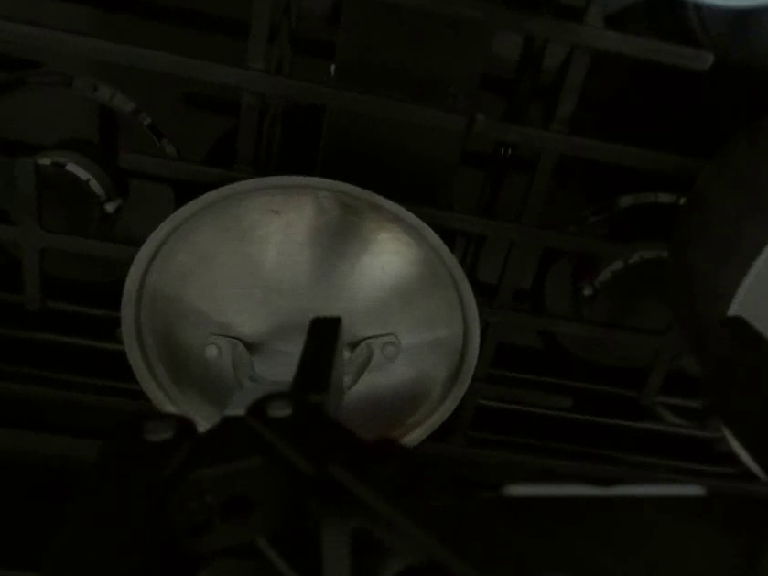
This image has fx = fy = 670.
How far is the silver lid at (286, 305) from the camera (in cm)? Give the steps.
Physical size: about 19.1 cm
Edges: (123, 293), (476, 319)
Size in pixels = sqrt((476 - 123)^2 + (319 - 293)^2) = 354 px
Distance from the camera = focal length * physical size / size in pixels = 670 * 19.1 / 354 = 36.1 cm
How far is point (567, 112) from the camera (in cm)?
33.2
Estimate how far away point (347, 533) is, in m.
0.097
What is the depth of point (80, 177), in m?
0.377
